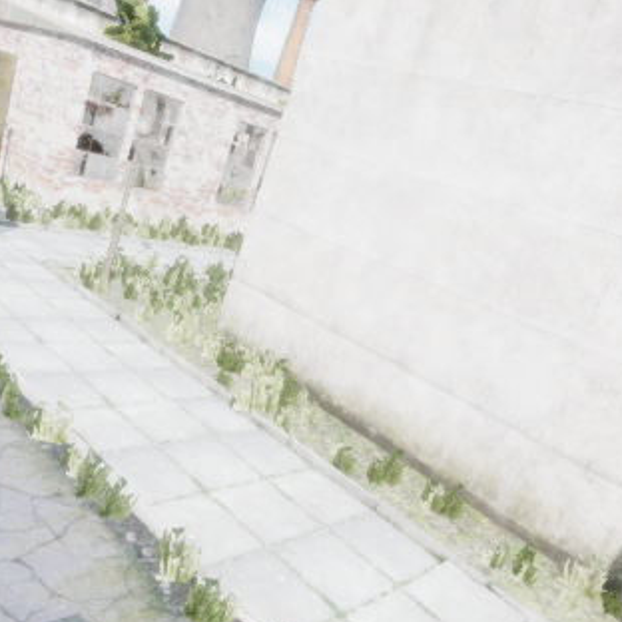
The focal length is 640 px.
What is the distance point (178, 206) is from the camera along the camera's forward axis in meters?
22.9

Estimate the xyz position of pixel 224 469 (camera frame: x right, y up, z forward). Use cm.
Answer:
(-108, -195, 765)

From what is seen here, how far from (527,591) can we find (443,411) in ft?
8.71

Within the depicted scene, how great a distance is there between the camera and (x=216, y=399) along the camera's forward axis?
31.4 feet

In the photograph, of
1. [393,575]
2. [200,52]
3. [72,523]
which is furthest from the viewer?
[200,52]

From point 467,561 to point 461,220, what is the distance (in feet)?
14.9

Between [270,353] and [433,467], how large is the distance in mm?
3378

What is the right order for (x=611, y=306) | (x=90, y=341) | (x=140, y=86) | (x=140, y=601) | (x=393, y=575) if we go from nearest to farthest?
1. (x=140, y=601)
2. (x=393, y=575)
3. (x=611, y=306)
4. (x=90, y=341)
5. (x=140, y=86)

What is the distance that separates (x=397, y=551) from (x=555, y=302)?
148 inches

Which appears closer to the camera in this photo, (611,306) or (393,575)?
(393,575)

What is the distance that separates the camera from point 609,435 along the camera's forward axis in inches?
327

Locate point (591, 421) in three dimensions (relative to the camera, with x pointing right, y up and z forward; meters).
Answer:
(3.33, -1.38, 8.43)

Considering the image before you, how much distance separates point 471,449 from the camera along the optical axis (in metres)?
9.27

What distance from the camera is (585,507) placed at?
27.6 ft

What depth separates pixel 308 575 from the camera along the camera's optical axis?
6.28 meters

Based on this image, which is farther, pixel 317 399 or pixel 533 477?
pixel 317 399

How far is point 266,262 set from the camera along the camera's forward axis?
38.2ft

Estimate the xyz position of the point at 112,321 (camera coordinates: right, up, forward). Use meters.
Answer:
(-3.65, -0.20, 11.25)

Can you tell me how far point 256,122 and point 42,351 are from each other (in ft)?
56.5

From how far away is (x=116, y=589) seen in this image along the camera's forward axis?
199 inches

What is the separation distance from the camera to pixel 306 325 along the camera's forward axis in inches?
435

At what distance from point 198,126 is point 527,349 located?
16491 mm

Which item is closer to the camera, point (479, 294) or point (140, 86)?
point (479, 294)
